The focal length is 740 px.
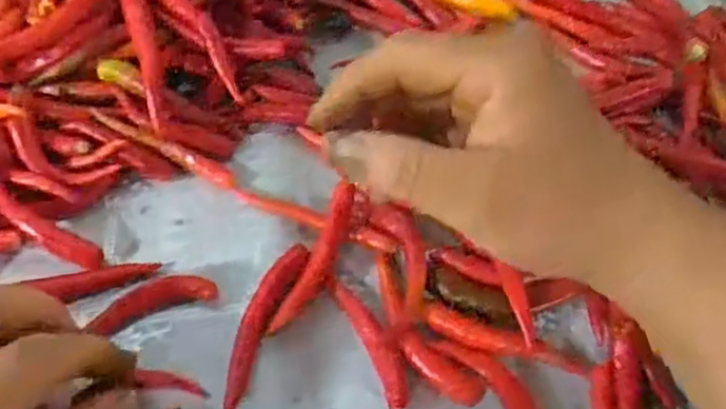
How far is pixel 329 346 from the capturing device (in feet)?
0.967

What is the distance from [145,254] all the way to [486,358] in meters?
0.148

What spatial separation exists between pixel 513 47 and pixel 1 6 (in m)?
0.245

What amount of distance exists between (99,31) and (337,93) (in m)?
0.153

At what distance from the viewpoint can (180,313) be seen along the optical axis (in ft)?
0.978

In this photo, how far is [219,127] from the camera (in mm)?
344

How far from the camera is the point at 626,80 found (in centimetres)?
36.8

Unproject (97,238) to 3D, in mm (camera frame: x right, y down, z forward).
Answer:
(-114, 15, 319)

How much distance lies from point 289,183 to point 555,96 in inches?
5.47

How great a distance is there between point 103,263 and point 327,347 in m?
0.102

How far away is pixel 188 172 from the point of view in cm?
33.5

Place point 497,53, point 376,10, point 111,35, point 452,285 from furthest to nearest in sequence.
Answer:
1. point 376,10
2. point 111,35
3. point 452,285
4. point 497,53

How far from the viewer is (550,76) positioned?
0.776ft

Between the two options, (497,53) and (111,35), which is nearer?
(497,53)

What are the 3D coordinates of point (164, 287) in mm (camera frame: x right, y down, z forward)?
(-80, 33, 299)

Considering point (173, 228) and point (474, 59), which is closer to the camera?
point (474, 59)

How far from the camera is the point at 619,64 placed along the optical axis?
1.224 ft

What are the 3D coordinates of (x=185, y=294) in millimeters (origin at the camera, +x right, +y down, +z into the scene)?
(-72, 36, 301)

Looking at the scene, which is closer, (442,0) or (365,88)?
(365,88)

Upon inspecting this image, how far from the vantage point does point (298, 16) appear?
0.377 metres

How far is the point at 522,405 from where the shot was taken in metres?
0.280

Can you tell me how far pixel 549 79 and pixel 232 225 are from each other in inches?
6.02

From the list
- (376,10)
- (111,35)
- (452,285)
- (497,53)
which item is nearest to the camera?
(497,53)
